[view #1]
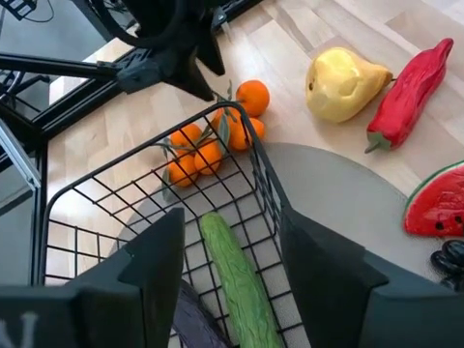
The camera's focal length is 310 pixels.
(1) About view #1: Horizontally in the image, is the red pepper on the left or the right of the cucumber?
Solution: Right.
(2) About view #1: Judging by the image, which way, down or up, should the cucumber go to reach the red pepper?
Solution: Up.
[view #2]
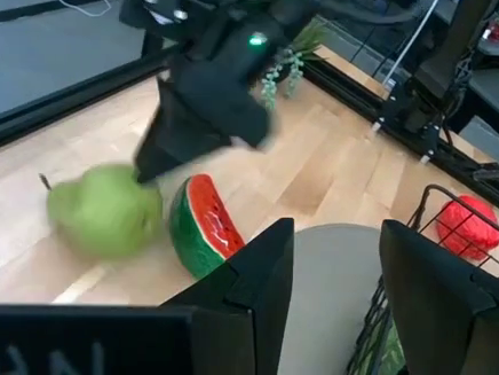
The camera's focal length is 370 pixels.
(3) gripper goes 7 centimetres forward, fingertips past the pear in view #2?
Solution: No.
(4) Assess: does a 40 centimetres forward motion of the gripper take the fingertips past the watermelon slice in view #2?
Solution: Yes.
